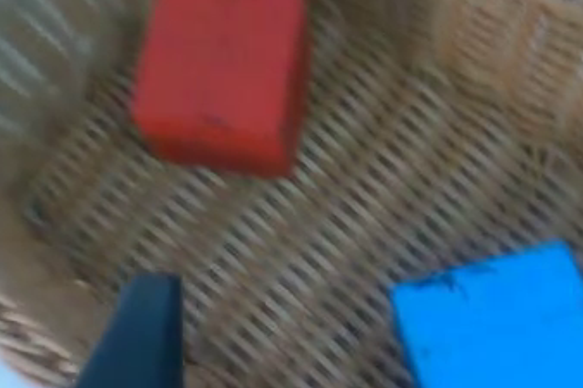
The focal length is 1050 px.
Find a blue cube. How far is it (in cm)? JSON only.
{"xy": [506, 344], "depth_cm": 29.0}
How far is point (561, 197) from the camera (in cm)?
35.1
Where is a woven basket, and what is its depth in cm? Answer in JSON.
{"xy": [502, 107], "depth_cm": 36.4}
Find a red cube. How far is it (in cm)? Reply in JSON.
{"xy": [221, 73], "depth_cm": 33.7}
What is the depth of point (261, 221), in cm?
36.9
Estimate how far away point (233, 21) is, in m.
0.342
